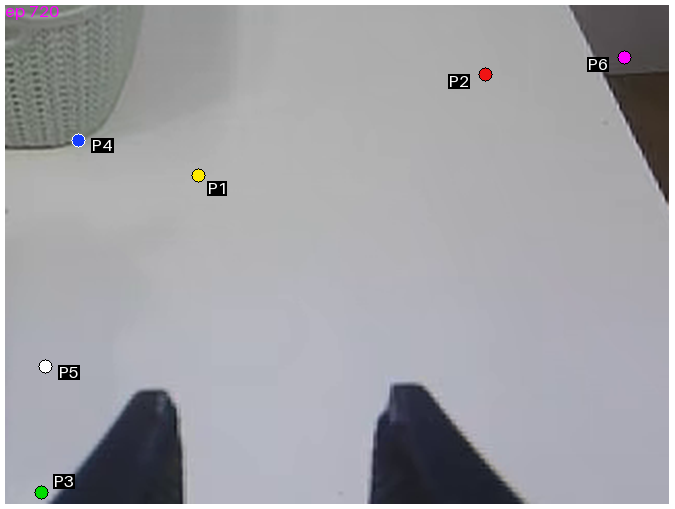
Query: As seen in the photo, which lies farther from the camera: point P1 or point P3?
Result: point P1
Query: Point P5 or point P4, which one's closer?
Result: point P5
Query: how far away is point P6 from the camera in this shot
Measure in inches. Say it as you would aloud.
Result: sixty-five inches
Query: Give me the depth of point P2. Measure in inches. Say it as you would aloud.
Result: twenty-two inches
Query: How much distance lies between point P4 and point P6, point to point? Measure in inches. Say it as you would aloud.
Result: fifty-two inches
